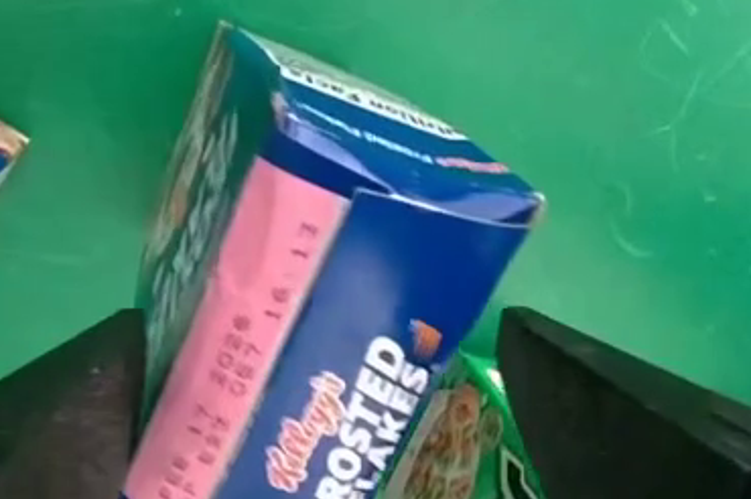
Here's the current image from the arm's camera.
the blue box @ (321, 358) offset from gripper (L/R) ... left 0.5 cm
